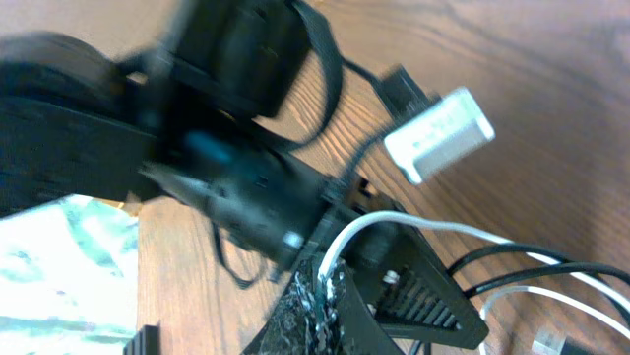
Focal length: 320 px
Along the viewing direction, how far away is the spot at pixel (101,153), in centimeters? 12.8
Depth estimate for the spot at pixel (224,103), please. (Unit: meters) 0.154
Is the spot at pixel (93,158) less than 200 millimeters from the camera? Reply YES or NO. YES
